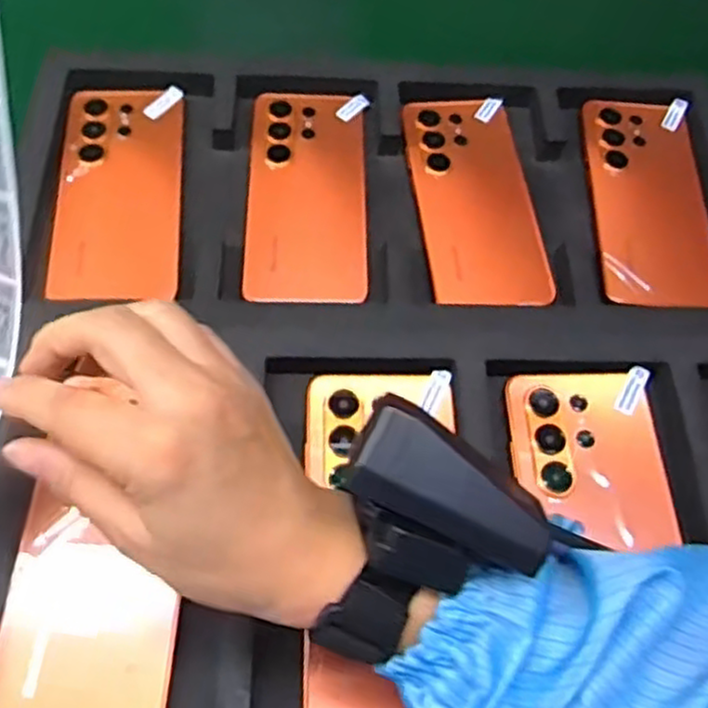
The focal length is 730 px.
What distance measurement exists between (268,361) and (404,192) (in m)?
0.174

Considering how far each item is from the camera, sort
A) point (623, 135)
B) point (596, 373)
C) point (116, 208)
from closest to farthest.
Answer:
point (596, 373), point (116, 208), point (623, 135)

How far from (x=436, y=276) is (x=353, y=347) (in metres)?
0.090

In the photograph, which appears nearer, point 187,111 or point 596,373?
point 596,373

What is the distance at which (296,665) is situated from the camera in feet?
1.111

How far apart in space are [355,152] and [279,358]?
0.185 metres

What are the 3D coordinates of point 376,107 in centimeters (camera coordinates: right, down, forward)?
(1.7, -17.9, 51.4)

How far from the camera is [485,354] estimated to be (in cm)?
39.8

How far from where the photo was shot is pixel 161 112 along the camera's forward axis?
50.0cm

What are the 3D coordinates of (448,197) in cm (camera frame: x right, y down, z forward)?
(6.4, -10.7, 48.5)

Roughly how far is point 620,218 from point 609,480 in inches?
7.69

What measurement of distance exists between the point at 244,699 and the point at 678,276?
0.345m

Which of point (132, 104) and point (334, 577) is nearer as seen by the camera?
point (334, 577)

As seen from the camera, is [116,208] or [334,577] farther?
[116,208]

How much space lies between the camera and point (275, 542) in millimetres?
249

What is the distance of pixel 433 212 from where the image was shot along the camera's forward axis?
48.0cm

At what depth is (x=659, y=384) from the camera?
0.401 meters

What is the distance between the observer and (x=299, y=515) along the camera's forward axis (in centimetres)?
25.8

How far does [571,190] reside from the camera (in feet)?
1.639

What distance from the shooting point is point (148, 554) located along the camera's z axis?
0.808 ft

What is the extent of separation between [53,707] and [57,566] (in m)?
0.058

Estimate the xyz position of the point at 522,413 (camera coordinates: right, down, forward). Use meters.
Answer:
(0.090, 0.030, 0.392)

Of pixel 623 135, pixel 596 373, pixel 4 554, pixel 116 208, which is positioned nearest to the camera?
pixel 4 554
